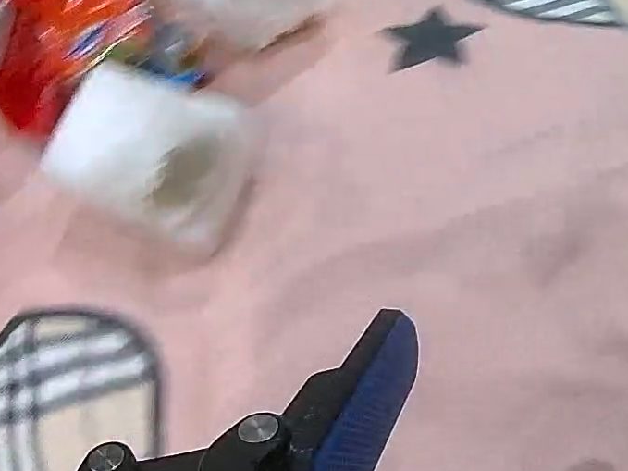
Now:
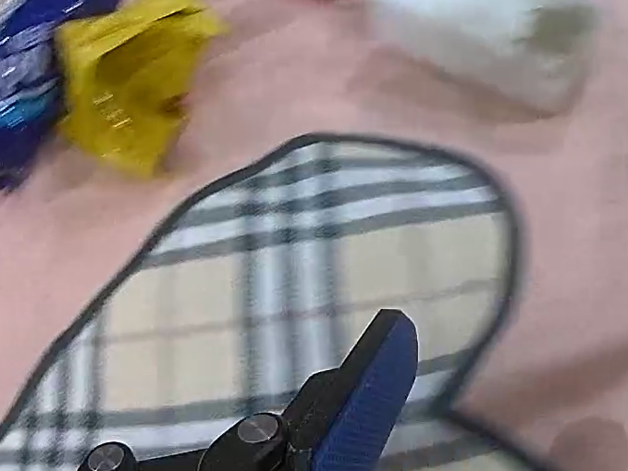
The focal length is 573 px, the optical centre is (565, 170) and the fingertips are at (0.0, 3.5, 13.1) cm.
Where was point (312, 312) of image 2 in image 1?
out of view
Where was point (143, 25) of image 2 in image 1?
out of view
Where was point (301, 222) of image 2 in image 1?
[18, 403]
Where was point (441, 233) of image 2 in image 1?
[105, 409]
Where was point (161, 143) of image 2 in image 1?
out of view
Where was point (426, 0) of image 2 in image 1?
[81, 162]
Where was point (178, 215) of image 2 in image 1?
out of view
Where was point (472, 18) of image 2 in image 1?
[116, 176]
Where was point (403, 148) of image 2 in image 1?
[86, 318]
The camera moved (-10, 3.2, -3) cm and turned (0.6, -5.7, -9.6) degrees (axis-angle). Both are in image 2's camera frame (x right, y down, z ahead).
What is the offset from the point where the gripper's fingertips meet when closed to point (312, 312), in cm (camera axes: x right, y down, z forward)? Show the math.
In image 1: out of view, so can't triangulate
Depth ≈ 14.0 cm
Right of the camera ≈ -6.8 cm
Down from the camera ≈ 3.8 cm
From the fingertips = (right, down, depth) − fingertips = (-6.8, 3.8, 14.0) − (0.0, 3.5, 13.1) = (-6.8, 0.3, 0.9) cm
Would closing now pinch that exact spot? no
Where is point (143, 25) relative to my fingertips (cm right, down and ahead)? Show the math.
In image 1: out of view, so can't triangulate
Depth ≈ 14.3 cm
Right of the camera ≈ -13.6 cm
Down from the camera ≈ -4.7 cm
From the fingertips = (right, down, depth) − fingertips = (-13.6, -4.7, 14.3) − (0.0, 3.5, 13.1) = (-13.6, -8.2, 1.2) cm
Would closing now pinch that exact spot? no
